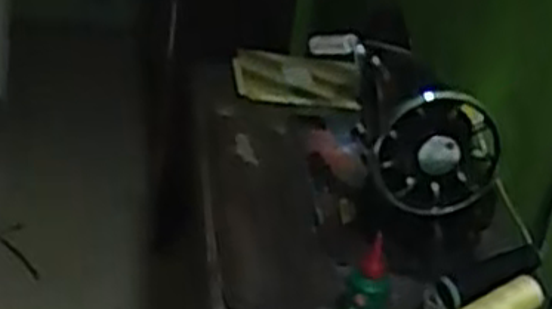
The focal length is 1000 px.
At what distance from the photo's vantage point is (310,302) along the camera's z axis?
1.02 metres

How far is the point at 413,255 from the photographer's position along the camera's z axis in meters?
1.07

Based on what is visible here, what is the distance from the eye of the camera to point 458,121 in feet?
3.12

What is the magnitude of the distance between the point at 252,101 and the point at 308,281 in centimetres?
40.9

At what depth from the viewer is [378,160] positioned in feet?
3.21

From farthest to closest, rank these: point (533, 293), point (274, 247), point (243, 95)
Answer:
point (243, 95)
point (274, 247)
point (533, 293)

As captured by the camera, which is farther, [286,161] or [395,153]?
[286,161]

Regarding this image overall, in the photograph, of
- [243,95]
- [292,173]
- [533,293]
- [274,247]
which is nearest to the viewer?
[533,293]

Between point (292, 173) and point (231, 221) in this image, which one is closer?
point (231, 221)

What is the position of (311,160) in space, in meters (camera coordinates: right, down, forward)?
(0.046, 0.008, 1.291)

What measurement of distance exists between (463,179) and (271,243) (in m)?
0.21

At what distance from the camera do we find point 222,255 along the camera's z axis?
1037 millimetres

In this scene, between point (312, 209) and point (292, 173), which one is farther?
point (292, 173)

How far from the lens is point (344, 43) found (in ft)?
3.85

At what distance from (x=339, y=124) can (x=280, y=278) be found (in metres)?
0.40

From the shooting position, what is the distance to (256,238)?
107.2cm

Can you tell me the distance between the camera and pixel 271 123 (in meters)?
1.35

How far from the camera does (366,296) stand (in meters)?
0.93

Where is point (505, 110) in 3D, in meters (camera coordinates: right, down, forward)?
(0.306, -0.059, 1.329)

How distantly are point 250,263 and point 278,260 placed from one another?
29mm

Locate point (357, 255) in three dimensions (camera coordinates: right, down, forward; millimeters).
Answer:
(85, 105, 1052)

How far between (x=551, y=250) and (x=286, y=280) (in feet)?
1.01

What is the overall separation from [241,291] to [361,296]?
14.7cm
